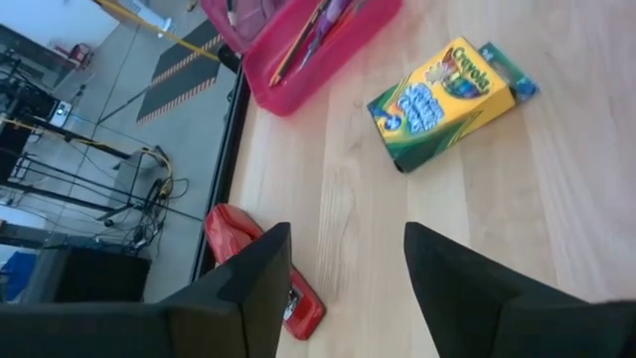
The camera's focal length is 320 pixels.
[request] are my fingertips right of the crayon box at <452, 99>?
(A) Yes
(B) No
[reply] B
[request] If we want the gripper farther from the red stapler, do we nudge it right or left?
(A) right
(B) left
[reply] A
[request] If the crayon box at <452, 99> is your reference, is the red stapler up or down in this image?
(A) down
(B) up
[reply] A
